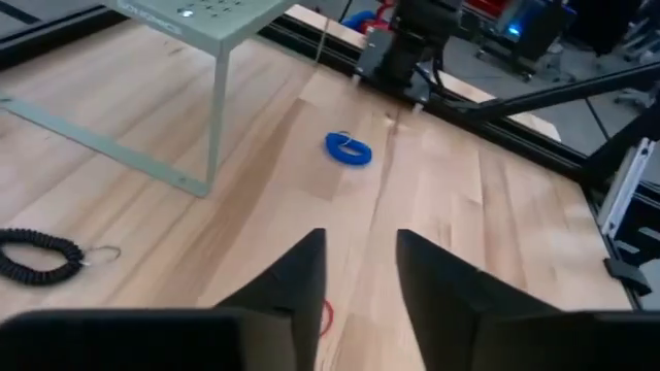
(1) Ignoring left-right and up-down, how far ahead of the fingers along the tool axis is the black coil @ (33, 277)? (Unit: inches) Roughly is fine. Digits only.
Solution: 3
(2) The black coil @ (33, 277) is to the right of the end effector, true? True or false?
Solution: False.
